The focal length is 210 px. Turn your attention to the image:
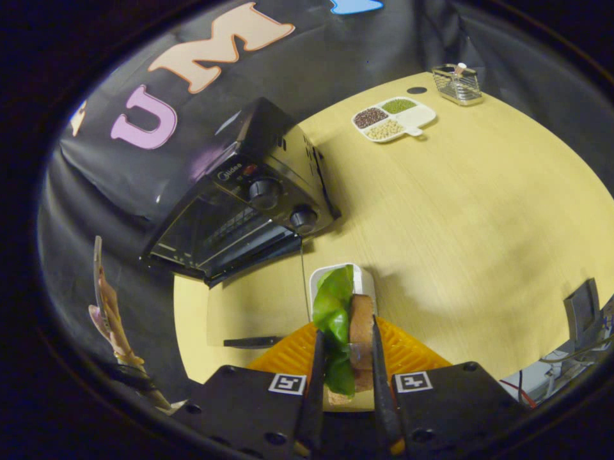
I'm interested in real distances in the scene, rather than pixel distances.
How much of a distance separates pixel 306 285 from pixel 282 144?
0.774 ft

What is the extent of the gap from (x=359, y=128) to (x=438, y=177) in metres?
0.233

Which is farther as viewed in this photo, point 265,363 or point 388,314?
point 388,314

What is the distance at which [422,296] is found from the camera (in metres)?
0.207

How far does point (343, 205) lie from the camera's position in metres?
0.336

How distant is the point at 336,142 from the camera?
1.423ft

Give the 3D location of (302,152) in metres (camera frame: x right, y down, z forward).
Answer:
(-0.012, -0.145, 0.323)

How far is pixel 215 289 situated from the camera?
438 millimetres

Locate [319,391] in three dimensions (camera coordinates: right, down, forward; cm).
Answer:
(0.0, 7.3, 6.0)

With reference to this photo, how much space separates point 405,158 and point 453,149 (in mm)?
89

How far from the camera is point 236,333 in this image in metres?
0.344

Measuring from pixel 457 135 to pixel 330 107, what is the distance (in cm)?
42.6

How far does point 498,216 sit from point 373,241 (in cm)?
18.3

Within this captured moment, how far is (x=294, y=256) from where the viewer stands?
343mm

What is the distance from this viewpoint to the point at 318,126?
516 millimetres

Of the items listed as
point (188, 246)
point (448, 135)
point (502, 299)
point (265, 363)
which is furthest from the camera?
point (188, 246)

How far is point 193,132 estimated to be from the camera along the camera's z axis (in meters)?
0.593

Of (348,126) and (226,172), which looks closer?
(226,172)

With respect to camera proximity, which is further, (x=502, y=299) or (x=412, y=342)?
(x=502, y=299)

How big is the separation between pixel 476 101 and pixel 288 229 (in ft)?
1.636

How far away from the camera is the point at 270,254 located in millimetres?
346

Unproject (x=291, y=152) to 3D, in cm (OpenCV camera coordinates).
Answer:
(-2.6, -12.4, 27.7)

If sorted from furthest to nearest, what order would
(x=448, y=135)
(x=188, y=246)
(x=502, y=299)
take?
(x=188, y=246), (x=448, y=135), (x=502, y=299)
